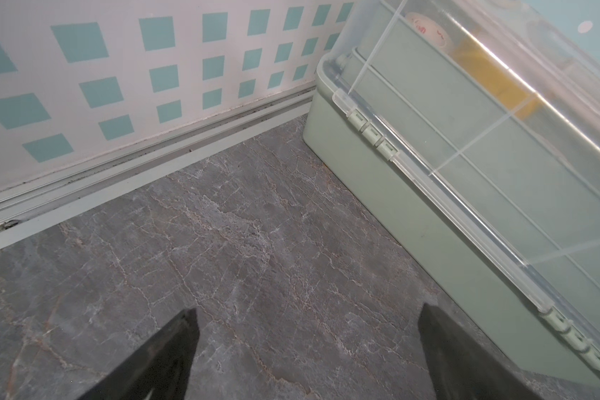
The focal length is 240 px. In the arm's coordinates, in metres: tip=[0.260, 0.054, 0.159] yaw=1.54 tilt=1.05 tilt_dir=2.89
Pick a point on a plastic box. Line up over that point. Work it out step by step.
Plastic box: pixel (502, 123)
Spot straight below the gripper: (248, 333)
Gap right in the picture ≈ 0.138 m
Gap up in the picture ≈ 0.120 m
Picture right, in the arm's axes = (cos(yaw), sin(yaw)) = (cos(1.54), sin(1.54)) = (0.031, 1.000)
Picture up, in the arm's axes = (-sin(yaw), cos(yaw)) = (-1.000, 0.031)
Move = gap right × picture right + gap up × picture up = 0.138 × (0.031, 1.000) + 0.120 × (-1.000, 0.031) = (-0.116, 0.142) m
New position = tip + move = (0.260, 0.054) + (-0.116, 0.142) = (0.144, 0.196) m
Distance to move = √((-0.116)² + 0.142²) = 0.183 m
Lined up before moving (within 0.02 m)? 0.183 ≥ 0.02, so no
